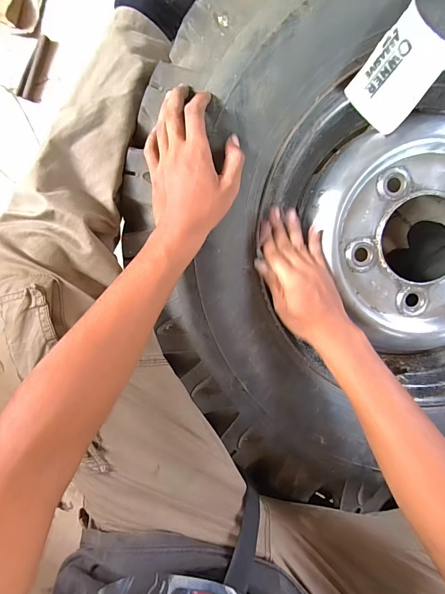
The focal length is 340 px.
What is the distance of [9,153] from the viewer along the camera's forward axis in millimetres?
572

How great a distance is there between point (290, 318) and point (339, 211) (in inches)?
6.14

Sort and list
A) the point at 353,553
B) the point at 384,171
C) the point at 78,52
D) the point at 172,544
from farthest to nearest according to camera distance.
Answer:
the point at 78,52 → the point at 384,171 → the point at 353,553 → the point at 172,544

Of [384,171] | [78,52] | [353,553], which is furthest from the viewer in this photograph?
[78,52]

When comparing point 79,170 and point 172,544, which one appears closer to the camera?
point 172,544

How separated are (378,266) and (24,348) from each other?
43.9 centimetres

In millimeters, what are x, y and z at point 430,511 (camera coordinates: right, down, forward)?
(186, 192, 300)

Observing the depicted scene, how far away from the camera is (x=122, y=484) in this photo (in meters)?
0.362

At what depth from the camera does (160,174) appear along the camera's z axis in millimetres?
368

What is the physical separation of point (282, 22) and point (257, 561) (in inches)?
21.87

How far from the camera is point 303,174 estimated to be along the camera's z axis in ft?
1.513

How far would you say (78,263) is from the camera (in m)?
0.368

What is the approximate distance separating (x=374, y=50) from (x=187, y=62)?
20.5 cm

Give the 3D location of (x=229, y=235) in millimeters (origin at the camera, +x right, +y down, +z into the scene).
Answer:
(8, -73, 406)

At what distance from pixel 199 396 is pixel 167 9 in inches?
20.70

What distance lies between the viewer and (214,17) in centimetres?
37.2

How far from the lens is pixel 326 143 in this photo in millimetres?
454

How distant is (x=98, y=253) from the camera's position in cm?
36.0

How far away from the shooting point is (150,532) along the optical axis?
35.8 cm

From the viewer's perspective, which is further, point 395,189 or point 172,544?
point 395,189

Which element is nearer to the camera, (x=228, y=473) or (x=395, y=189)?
(x=228, y=473)

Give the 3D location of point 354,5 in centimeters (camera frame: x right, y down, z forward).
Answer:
(13.7, -30.4, 36.4)

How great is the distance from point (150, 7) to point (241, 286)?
39.2 centimetres
